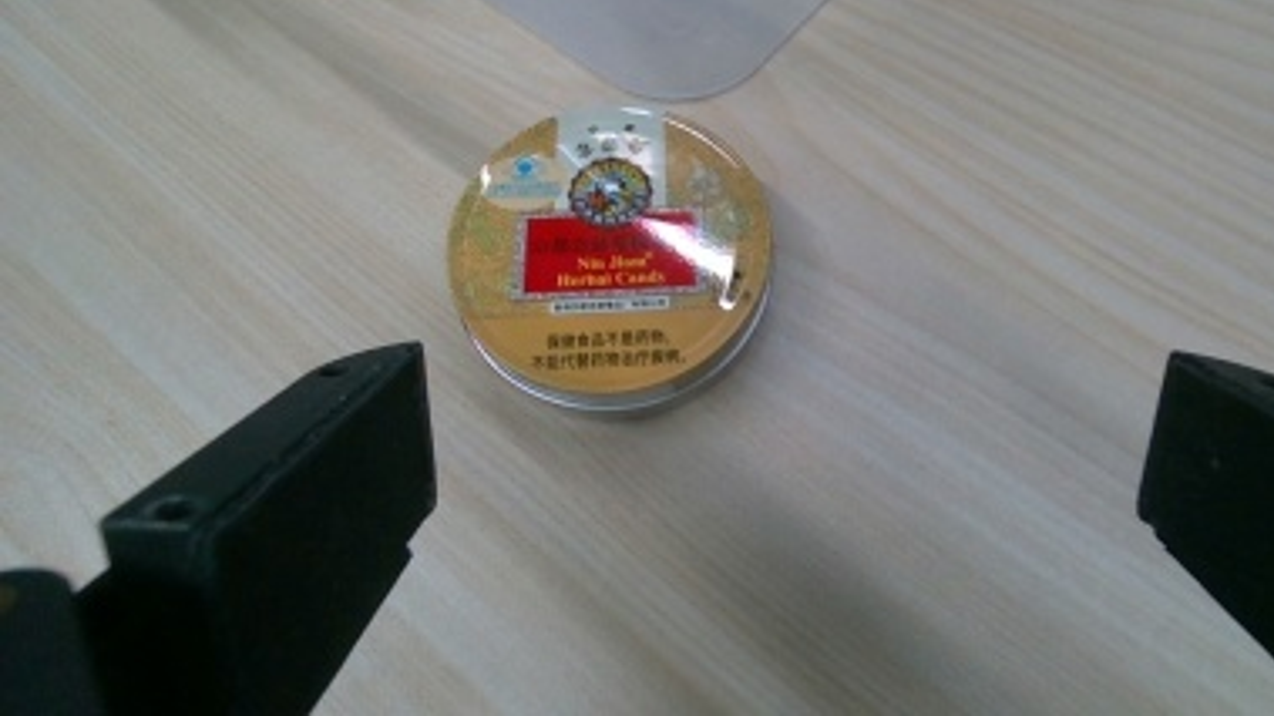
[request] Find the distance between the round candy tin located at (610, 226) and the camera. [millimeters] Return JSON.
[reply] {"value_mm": 157}
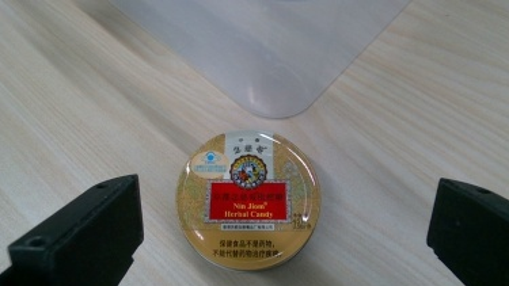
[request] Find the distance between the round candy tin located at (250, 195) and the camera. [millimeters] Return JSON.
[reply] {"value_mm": 141}
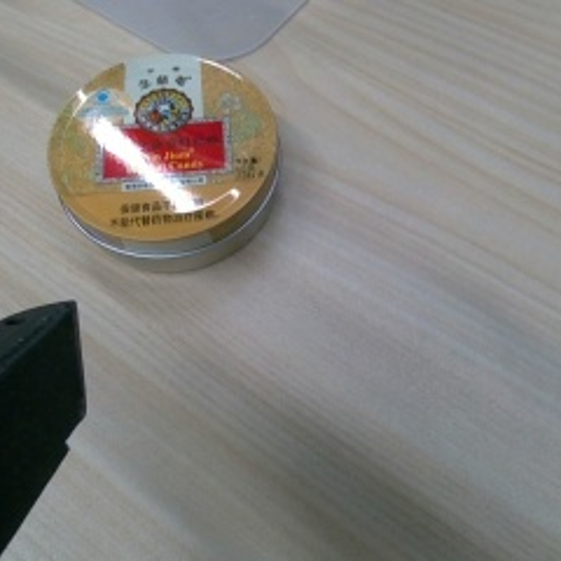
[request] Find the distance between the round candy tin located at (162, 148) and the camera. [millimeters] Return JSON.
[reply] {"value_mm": 152}
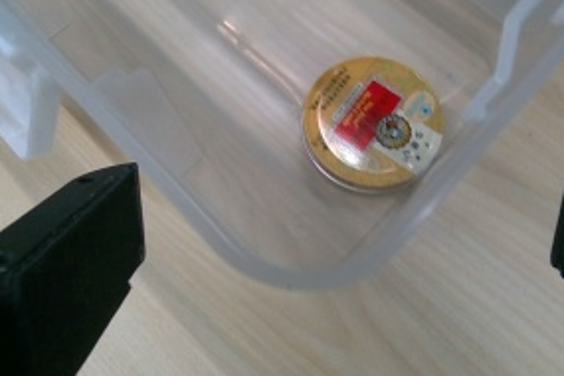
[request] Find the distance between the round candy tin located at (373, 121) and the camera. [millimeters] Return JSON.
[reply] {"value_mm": 214}
